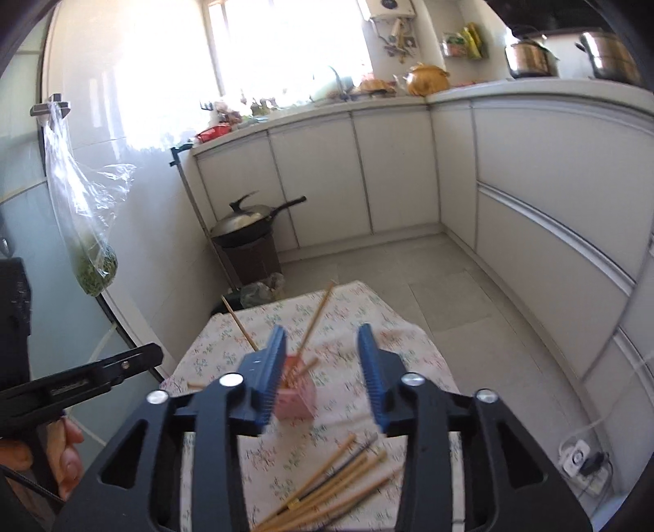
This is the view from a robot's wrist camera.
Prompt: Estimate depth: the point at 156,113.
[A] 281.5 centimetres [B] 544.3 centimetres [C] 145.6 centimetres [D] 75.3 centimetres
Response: D

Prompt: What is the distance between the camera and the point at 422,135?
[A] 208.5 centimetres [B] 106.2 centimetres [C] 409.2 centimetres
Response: B

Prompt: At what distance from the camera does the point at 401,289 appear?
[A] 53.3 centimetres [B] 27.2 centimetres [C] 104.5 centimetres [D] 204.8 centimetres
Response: C

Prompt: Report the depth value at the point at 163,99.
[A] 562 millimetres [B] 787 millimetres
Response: B

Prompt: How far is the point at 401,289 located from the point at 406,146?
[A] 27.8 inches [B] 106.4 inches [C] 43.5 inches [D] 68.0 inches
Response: A

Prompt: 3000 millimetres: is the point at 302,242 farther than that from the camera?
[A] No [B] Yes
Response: A

